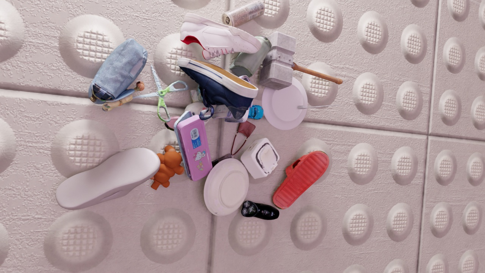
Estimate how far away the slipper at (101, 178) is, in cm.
92.3
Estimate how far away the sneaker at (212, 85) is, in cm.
94.7
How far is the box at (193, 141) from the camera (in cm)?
97.2
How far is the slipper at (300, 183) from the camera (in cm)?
120.0
